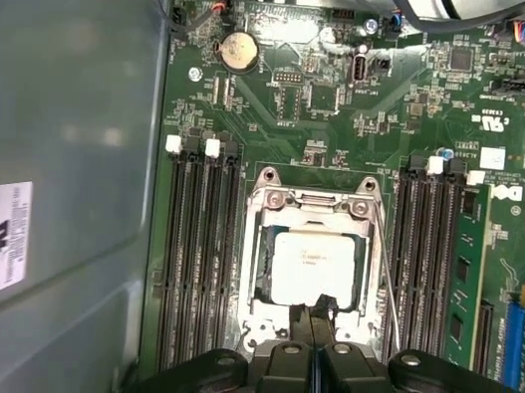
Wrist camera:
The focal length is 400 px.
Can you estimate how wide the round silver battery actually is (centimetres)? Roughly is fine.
Approx. 2 centimetres.
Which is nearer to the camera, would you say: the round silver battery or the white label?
The white label.
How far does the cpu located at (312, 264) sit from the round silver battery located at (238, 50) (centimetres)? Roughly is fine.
Approx. 12 centimetres.
